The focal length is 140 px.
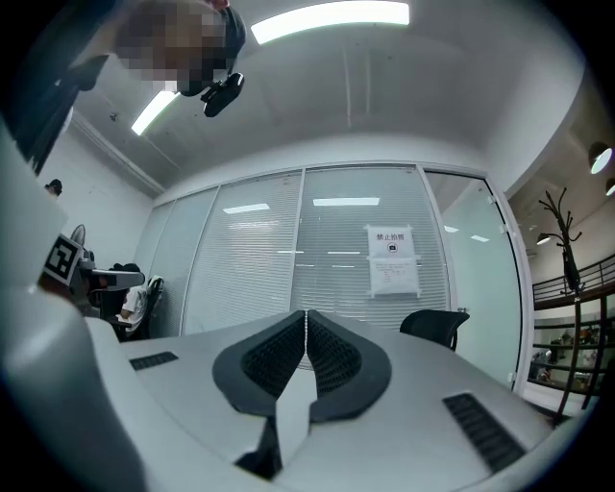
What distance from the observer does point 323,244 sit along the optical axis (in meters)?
0.995

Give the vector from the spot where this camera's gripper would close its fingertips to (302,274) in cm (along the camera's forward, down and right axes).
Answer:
(84.5, 17.3, -3.6)

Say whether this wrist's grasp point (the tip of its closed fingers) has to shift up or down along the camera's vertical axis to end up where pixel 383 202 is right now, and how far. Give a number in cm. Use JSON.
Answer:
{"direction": "up", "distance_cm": 33.8}

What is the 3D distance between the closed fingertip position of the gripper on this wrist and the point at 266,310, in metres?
0.943

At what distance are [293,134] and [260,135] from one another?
54.4 cm

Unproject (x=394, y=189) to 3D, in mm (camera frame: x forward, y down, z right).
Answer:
(1023, -399, 678)

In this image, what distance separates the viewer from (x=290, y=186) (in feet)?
4.126

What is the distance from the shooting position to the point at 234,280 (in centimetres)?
104.0

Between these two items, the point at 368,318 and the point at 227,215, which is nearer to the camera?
the point at 368,318

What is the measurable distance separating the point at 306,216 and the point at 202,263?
3.460ft

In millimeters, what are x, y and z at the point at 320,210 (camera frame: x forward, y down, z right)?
(1097, -225, 90)

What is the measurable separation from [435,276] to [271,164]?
5.704 ft

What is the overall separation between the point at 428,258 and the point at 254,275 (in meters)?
1.210

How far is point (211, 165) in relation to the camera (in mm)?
1803

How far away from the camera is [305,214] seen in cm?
111.3

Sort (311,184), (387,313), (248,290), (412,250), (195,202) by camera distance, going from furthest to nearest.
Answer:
(195,202)
(311,184)
(248,290)
(412,250)
(387,313)

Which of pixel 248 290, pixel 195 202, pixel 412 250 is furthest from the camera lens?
pixel 195 202

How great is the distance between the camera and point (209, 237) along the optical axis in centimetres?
126.9

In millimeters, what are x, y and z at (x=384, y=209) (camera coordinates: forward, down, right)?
(984, -229, 557)

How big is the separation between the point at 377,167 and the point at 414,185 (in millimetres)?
356

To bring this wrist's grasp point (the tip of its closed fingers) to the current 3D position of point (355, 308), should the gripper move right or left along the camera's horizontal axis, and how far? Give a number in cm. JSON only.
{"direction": "right", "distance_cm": 28.4}

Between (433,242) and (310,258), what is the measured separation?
0.861 metres

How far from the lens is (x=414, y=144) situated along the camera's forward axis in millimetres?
1147

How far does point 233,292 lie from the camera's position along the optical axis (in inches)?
39.48

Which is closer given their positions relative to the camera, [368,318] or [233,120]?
[368,318]

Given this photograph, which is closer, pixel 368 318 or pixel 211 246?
pixel 368 318

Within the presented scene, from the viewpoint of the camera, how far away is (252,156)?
1607 millimetres
